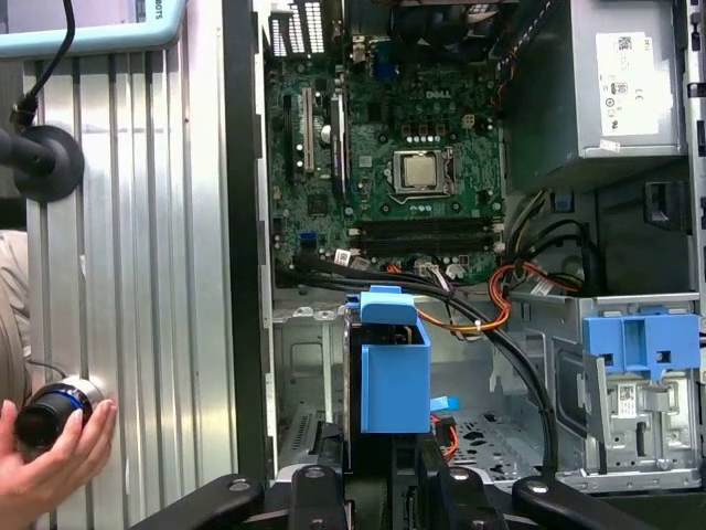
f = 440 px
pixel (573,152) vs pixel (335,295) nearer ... Pixel (573,152)
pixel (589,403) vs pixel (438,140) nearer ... Pixel (589,403)
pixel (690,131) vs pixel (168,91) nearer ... Pixel (690,131)
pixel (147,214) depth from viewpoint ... 47.3 centimeters
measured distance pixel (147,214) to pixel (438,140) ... 32.3 centimeters
